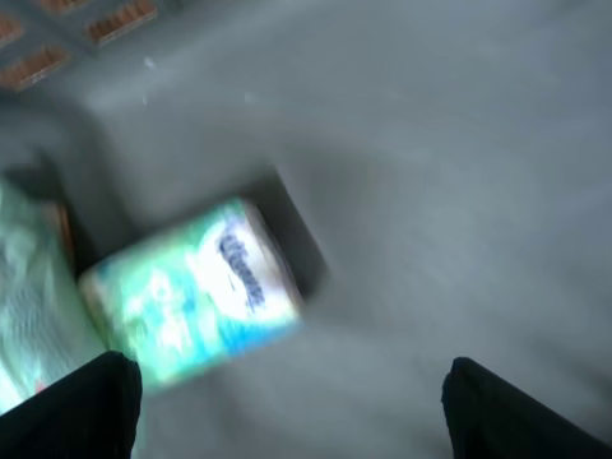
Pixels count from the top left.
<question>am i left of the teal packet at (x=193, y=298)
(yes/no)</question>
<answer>No.</answer>
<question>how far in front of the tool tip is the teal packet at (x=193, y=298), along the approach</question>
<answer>0.053m.</answer>
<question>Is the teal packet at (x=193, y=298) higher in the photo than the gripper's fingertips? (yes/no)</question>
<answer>Yes.</answer>
